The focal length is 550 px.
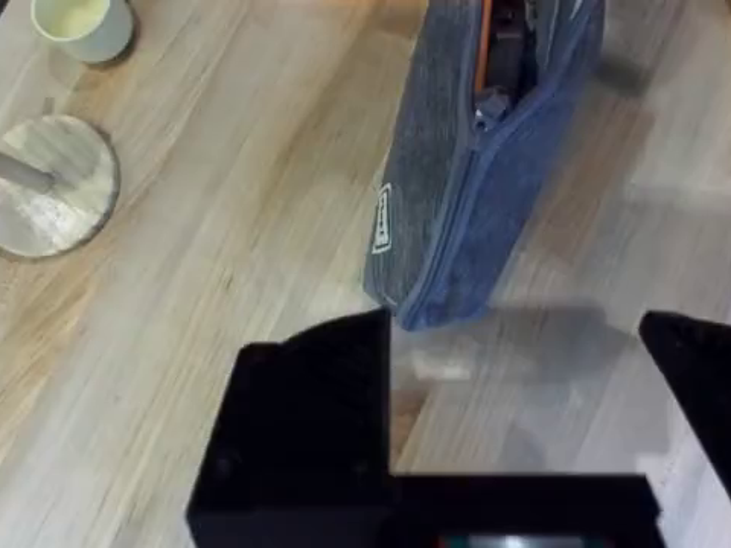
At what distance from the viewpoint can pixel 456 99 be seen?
0.898ft

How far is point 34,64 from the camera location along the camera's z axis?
0.418m

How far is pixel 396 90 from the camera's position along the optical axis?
370mm

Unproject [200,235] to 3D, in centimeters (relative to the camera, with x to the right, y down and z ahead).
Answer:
(-10.9, -2.6, 37.4)

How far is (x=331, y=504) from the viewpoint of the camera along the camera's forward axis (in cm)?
9.5

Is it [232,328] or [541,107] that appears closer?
[541,107]

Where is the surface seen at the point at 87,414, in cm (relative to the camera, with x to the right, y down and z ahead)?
(-17.8, 9.1, 36.5)

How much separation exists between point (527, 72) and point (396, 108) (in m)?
0.108

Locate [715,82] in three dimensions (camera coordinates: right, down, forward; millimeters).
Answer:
(219, -120, 338)

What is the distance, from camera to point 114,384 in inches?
14.39

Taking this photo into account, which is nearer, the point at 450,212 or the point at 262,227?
the point at 450,212

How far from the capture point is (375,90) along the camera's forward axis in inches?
14.68

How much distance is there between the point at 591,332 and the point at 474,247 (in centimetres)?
10.4

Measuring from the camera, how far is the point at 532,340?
1.078 feet

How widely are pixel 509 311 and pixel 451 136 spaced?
0.119 m

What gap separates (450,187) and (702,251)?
0.173 metres

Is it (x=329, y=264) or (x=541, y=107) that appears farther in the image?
(x=329, y=264)

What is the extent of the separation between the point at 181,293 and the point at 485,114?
8.88 inches

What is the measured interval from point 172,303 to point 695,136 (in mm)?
347

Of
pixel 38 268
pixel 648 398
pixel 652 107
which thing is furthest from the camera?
pixel 38 268

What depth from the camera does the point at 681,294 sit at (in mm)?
319

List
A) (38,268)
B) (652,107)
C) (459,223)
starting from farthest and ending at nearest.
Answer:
(38,268)
(652,107)
(459,223)

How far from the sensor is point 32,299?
15.17 inches
